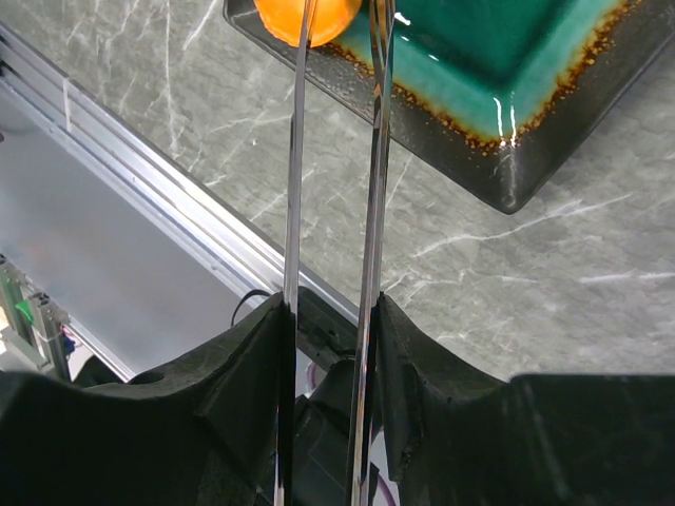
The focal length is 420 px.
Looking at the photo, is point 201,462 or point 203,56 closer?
point 201,462

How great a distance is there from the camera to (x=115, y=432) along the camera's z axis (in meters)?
0.046

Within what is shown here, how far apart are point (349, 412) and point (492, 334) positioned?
0.389 feet

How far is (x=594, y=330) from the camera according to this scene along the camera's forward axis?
25.0 centimetres

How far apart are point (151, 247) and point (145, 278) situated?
0.225 ft

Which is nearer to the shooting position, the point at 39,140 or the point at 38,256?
the point at 39,140

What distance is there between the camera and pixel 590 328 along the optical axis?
0.250 meters

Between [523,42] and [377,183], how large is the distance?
0.327 ft

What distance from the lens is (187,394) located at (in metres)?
0.061

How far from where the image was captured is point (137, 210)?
446 mm

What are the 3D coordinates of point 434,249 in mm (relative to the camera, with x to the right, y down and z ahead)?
(60, -1, 279)

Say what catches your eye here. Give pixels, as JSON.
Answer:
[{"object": "disc", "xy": [332, 15]}]

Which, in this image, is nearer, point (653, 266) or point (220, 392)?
point (220, 392)

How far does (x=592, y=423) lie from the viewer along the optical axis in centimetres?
3.1

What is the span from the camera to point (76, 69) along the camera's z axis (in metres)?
0.382

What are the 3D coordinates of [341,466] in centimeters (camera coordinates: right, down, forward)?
(-0.3, 13.8, 26.5)

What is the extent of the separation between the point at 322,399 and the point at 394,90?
227 millimetres

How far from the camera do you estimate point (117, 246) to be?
512mm
